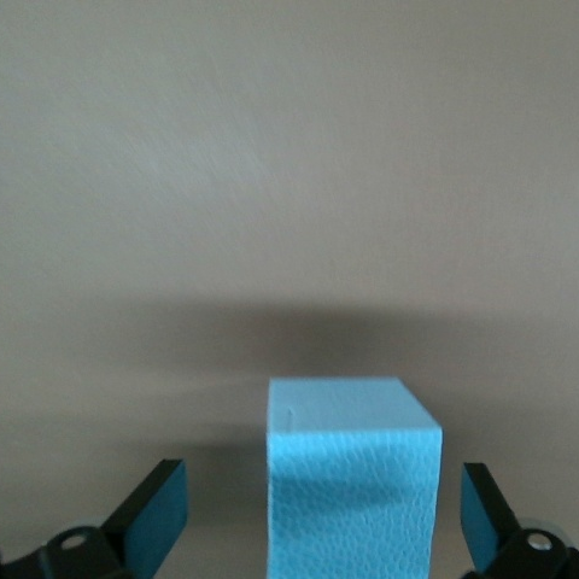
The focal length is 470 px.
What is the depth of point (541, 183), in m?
0.210
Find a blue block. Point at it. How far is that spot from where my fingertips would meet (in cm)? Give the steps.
Where the fingertips would meet: at (325, 471), depth ≈ 16.4 cm
Blue block: at (355, 446), depth ≈ 14.2 cm
Forward = object depth - fingertip depth = 14.2 - 16.4 = -2.2 cm
Right of the fingertips ≈ 1.0 cm
Down from the fingertips ≈ -1.6 cm
Total distance = √(forward² + right² + down²) = √((-2.2)² + 1.0² + (-1.6)²) = 2.9 cm
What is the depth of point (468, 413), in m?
0.218
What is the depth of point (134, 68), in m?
0.179
